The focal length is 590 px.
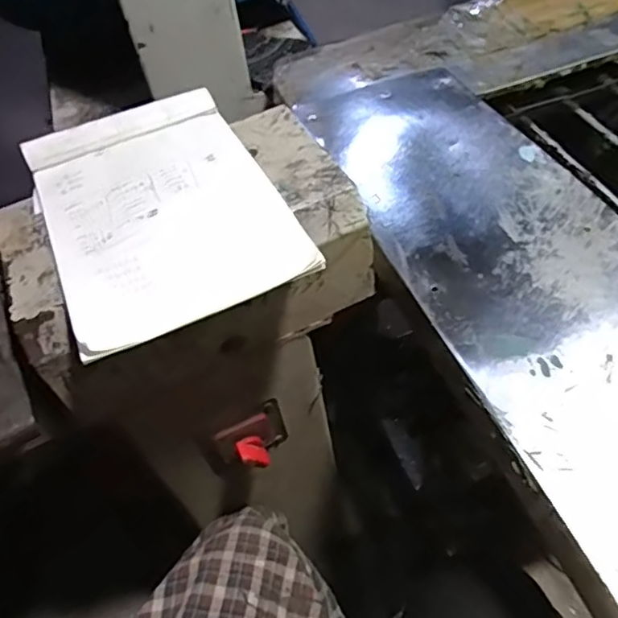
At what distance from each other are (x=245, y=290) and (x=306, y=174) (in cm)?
14.2

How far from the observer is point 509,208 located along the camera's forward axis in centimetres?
55.5

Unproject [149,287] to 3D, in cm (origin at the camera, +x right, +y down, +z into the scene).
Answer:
(-12.4, -1.7, 45.6)

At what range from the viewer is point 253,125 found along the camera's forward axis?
1.898 ft

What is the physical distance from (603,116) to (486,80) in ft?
0.709

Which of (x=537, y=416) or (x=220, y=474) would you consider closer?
(x=537, y=416)

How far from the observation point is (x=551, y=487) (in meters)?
0.395

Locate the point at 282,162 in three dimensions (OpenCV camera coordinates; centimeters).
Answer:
(-2.4, -13.2, 53.2)

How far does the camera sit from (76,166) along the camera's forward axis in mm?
557

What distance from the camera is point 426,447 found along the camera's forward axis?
3.350 ft

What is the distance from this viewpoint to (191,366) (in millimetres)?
532

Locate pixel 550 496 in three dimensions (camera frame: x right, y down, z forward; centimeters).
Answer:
(16.1, 12.5, 39.1)

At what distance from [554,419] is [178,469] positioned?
0.397m

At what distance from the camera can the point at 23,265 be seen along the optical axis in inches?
19.22

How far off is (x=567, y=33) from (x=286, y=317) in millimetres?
558

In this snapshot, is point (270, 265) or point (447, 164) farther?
point (447, 164)

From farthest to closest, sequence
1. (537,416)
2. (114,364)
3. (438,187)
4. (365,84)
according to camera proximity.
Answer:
(365,84)
(438,187)
(114,364)
(537,416)

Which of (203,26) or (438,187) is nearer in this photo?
(438,187)

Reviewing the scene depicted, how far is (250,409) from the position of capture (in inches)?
24.46

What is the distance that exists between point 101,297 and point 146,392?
124 mm

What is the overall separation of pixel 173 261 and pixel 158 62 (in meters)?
0.433

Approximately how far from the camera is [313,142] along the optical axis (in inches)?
21.74

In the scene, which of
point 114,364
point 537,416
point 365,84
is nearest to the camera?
point 537,416
